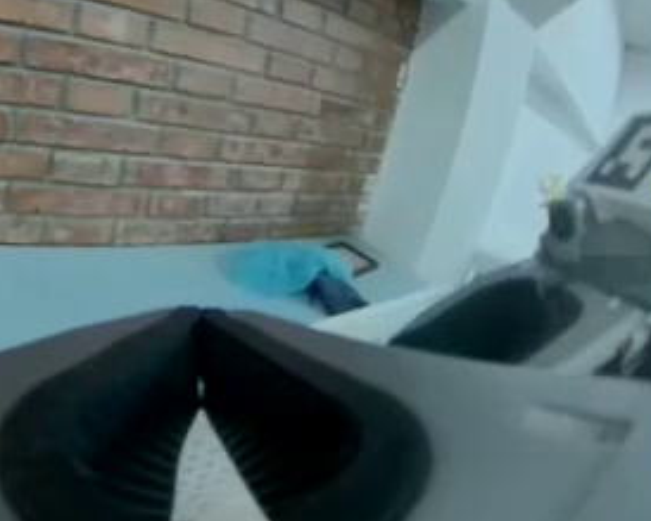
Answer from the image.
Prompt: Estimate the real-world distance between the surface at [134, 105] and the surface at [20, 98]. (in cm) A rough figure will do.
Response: 18

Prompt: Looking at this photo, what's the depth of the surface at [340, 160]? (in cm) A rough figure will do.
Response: 89

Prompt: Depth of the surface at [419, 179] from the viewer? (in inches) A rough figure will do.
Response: 38

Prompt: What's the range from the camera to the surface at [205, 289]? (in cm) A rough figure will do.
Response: 60

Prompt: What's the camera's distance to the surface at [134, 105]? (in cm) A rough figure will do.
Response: 47

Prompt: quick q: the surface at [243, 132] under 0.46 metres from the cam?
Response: no

